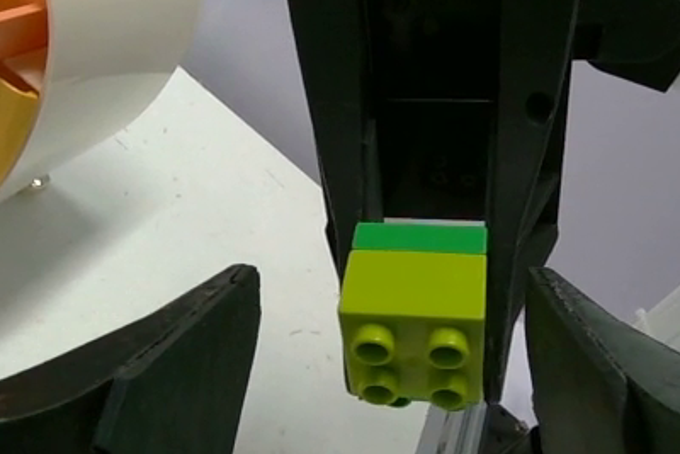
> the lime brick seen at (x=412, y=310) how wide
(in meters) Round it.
roughly 0.03 m
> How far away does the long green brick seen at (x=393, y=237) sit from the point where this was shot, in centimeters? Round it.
About 16 cm from the camera.
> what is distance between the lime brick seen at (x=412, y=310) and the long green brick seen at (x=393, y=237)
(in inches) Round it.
1 in
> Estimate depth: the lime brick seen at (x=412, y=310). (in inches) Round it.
Roughly 6 in from the viewpoint.
